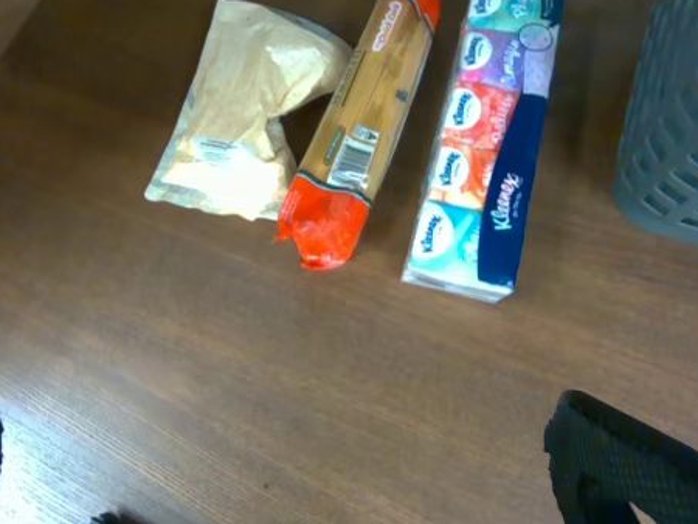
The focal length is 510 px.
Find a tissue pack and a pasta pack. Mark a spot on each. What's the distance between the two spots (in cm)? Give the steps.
Tissue pack: at (490, 138), depth: about 37.8 cm
Pasta pack: at (366, 121), depth: about 41.0 cm
Difference in the image plane: about 9.1 cm
Depth difference = 41.0 - 37.8 = 3.2 cm
Straight-line distance = sqrt(difference in the image plane^2 + depth difference^2) = sqrt(9.1^2 + 3.2^2) = 9.6 cm
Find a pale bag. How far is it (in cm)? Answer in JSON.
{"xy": [236, 113], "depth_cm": 44.2}
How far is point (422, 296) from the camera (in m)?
0.399
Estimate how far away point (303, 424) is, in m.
0.380
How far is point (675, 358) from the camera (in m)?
0.359
